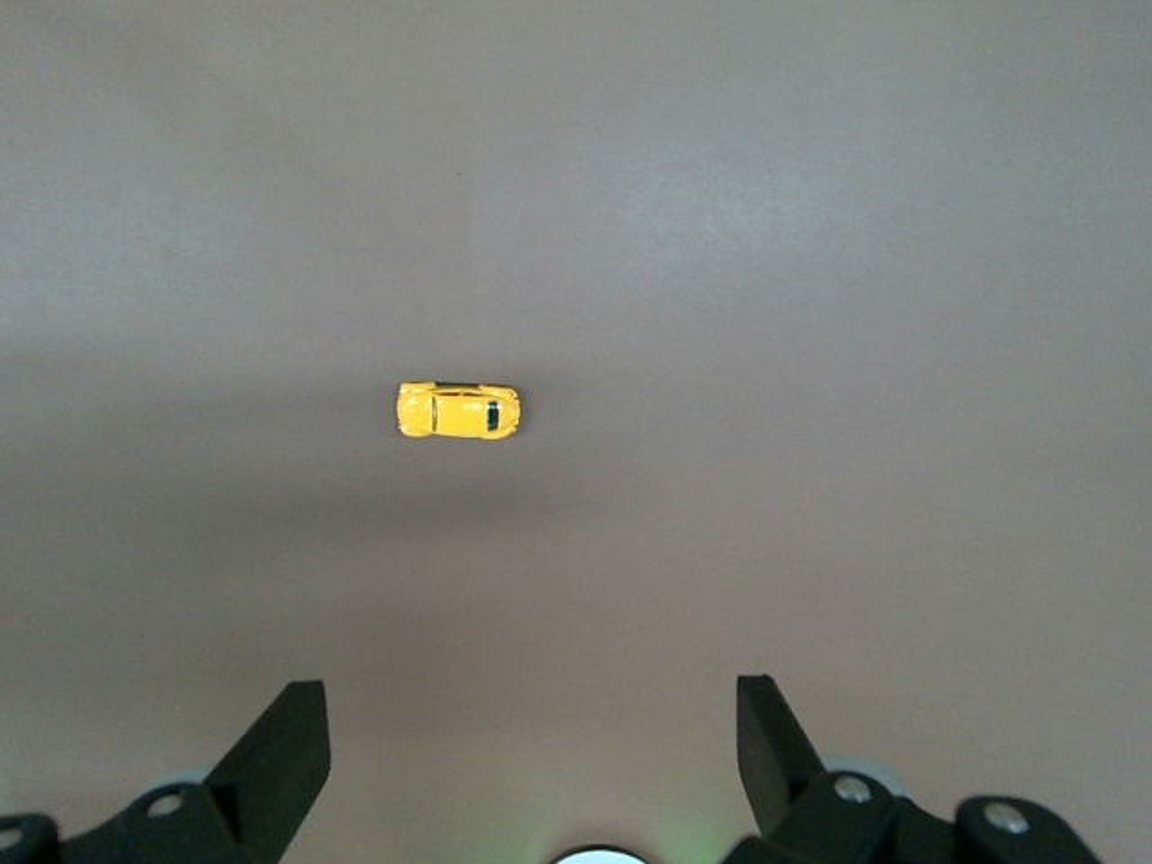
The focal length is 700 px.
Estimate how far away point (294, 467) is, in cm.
63.6
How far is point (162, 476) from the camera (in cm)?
64.1
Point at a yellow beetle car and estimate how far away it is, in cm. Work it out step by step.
Pixel: (450, 409)
Edges: (396, 408), (518, 413)
Size in pixels = sqrt((518 - 396)**2 + (413 - 408)**2) = 122 px
True size ~ 10.3 cm
Distance = focal length * true size / size in pixels = 700 * 10.3 / 122 = 59.1 cm
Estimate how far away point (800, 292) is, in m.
0.587
